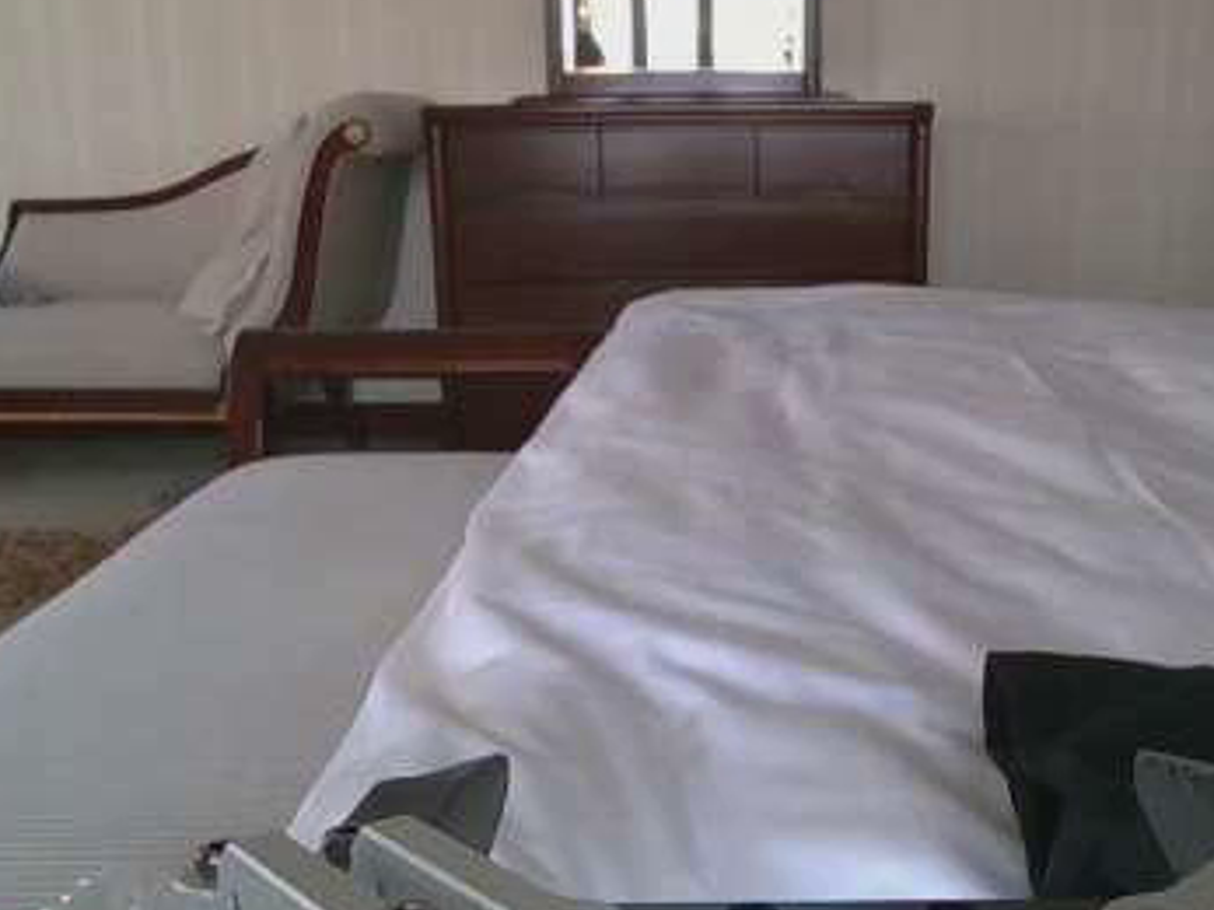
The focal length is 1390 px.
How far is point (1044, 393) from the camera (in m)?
1.11
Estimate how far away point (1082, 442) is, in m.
0.96
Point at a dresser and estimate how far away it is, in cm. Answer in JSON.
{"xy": [579, 204], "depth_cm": 319.6}
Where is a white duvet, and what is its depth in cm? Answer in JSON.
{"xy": [718, 614], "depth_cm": 65.8}
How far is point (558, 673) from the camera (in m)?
0.57
